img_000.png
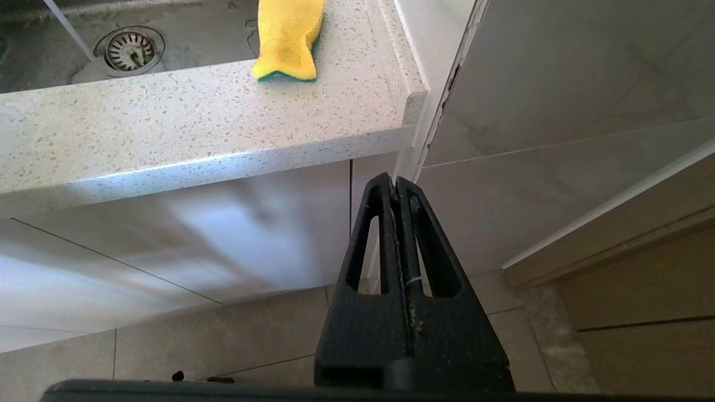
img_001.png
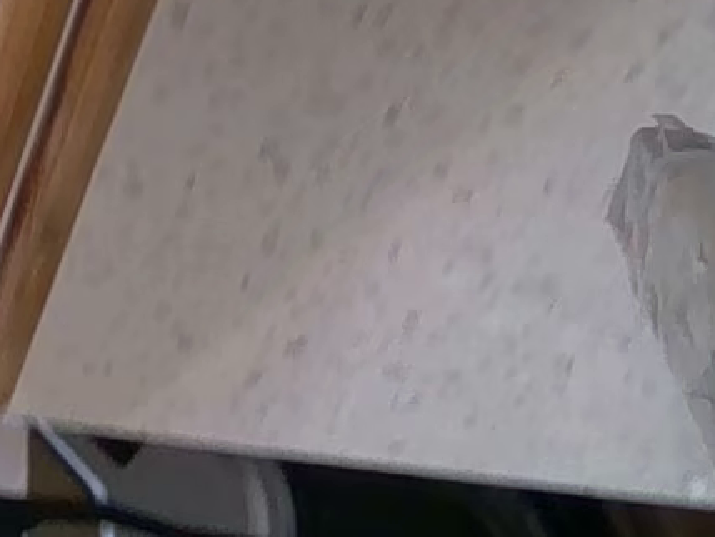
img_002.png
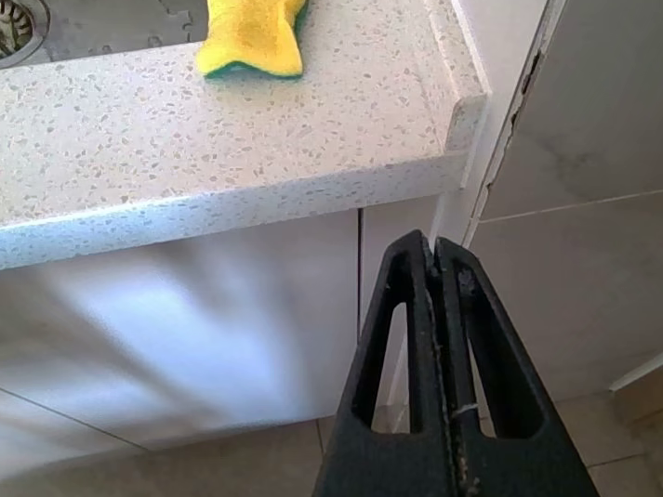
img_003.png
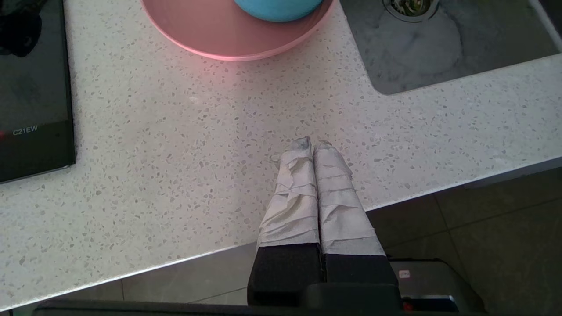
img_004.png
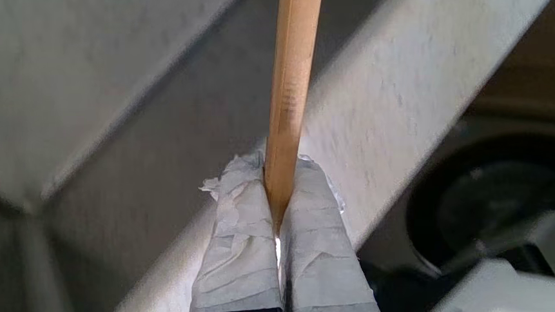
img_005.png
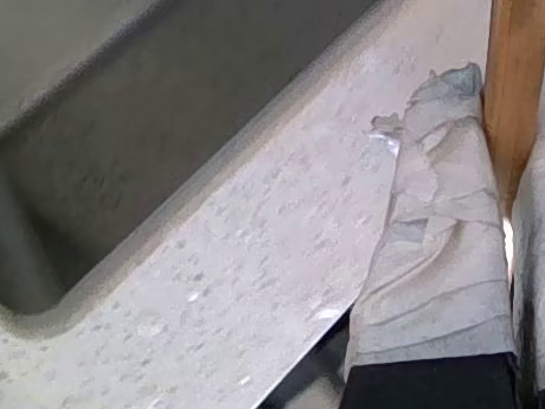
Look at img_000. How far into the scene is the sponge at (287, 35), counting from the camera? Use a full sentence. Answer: Measured from the camera, the sponge at (287, 35) is 307 mm away.
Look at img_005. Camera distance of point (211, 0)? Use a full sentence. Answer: The camera depth at point (211, 0) is 486 mm.
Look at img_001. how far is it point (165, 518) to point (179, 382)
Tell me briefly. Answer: Straight-line distance, point (165, 518) to point (179, 382): 186 mm.
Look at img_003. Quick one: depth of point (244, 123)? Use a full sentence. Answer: The depth of point (244, 123) is 271 mm.
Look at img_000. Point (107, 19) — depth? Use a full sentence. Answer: From where the picture was taken, point (107, 19) is about 639 mm away.
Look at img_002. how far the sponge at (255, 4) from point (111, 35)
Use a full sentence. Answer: The sponge at (255, 4) and point (111, 35) are 386 mm apart.
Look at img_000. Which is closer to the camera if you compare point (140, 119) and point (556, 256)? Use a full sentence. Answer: Between point (140, 119) and point (556, 256), the one that comes first in depth is point (140, 119).
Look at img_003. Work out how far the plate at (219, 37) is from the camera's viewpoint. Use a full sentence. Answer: Along the camera's viewing axis, the plate at (219, 37) is 291 mm out.
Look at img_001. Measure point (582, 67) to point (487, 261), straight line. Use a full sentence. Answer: The direct distance between point (582, 67) and point (487, 261) works out to 47 mm.
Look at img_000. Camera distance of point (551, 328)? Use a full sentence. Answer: In camera coordinates, point (551, 328) has a depth of 1132 mm.
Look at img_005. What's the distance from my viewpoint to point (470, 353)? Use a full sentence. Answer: Point (470, 353) is at a depth of 81 mm.
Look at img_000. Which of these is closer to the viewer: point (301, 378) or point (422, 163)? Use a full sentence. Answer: Between point (301, 378) and point (422, 163), the one that comes first in depth is point (422, 163).
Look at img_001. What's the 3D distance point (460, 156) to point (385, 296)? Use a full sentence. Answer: The distance from point (460, 156) to point (385, 296) is 39 mm.
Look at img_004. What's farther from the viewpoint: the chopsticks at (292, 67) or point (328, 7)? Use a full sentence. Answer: In terms of distance to the camera, between the chopsticks at (292, 67) and point (328, 7) the larger belongs to point (328, 7).
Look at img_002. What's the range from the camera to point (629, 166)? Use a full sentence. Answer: The camera is separated from point (629, 166) by 309 mm.
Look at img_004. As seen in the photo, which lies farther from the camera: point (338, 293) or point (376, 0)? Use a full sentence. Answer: In terms of distance to the camera, between point (338, 293) and point (376, 0) the larger belongs to point (376, 0).
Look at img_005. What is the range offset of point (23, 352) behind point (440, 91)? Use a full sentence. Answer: How much farther point (23, 352) is than point (440, 91) from the camera: 207 mm.
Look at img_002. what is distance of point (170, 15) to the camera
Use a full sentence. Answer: Relative to the camera, point (170, 15) sits at a depth of 651 mm.
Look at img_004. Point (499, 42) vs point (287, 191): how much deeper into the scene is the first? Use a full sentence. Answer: Along the viewing axis, point (499, 42) lies beyond point (287, 191) by 237 mm.
